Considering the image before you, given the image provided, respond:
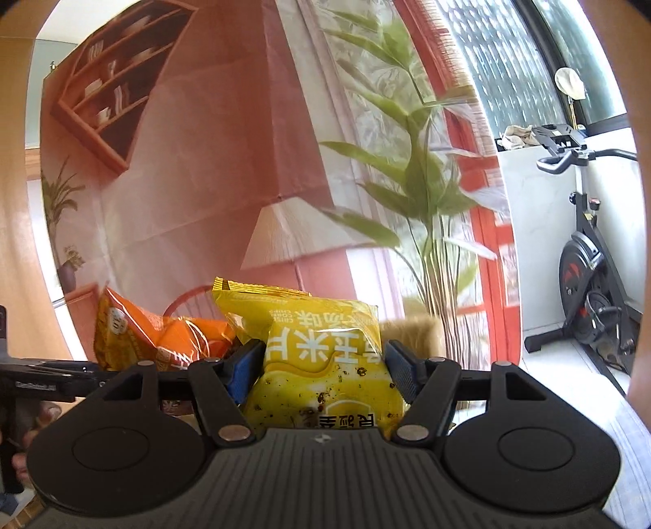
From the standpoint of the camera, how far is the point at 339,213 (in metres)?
0.60

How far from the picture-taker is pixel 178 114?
572mm

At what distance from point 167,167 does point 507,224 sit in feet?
2.54

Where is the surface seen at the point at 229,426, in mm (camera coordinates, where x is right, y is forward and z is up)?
(-20, 58, -34)

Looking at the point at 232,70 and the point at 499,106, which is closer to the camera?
the point at 232,70

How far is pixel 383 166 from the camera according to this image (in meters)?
0.58

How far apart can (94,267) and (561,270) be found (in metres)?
1.87

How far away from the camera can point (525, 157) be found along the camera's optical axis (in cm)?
121.8

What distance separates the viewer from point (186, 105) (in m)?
0.57

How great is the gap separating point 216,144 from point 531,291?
161.9 cm

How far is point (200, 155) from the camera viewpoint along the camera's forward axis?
591 millimetres

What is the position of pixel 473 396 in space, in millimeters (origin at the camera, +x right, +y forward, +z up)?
(48, 81, -39)

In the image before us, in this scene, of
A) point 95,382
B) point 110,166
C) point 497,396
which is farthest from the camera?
point 110,166

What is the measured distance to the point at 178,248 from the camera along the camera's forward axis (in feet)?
2.07

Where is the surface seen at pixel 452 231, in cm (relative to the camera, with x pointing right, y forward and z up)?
(27.1, 59.2, 8.2)

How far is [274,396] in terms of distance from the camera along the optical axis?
116 mm

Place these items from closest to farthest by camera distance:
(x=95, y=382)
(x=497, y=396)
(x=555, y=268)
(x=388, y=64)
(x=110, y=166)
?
1. (x=497, y=396)
2. (x=95, y=382)
3. (x=388, y=64)
4. (x=110, y=166)
5. (x=555, y=268)

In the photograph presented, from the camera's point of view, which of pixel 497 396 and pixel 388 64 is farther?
pixel 388 64

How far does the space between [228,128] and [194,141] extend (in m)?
0.09

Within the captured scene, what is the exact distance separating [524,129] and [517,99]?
0.31m

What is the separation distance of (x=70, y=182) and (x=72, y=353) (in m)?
0.71

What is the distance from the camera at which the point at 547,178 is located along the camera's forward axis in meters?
1.20
